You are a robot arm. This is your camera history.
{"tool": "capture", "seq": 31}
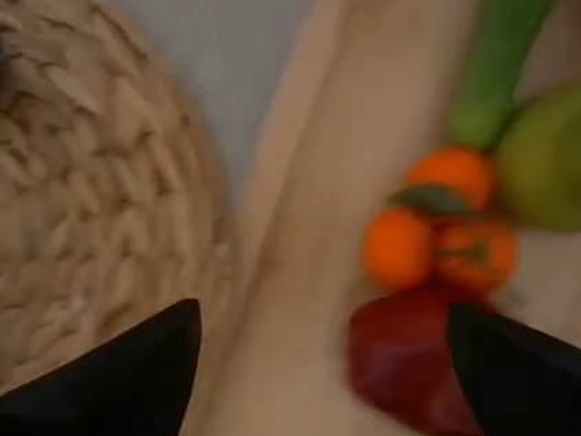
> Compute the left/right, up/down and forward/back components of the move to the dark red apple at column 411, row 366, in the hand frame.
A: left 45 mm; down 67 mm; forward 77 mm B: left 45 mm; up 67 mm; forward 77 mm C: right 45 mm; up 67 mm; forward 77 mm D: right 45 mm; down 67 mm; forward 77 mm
D
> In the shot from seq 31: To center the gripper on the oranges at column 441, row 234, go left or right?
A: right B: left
A
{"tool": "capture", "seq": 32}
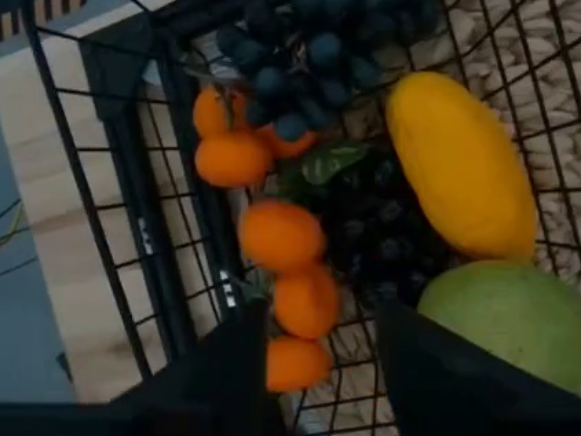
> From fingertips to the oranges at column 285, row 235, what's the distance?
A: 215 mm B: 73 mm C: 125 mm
C
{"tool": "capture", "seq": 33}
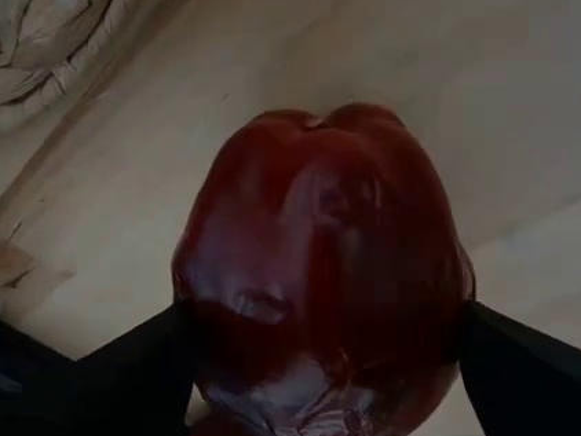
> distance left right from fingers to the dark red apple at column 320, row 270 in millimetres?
Left 4 mm
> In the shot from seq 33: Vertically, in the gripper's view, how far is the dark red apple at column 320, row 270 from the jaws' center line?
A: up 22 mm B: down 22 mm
A
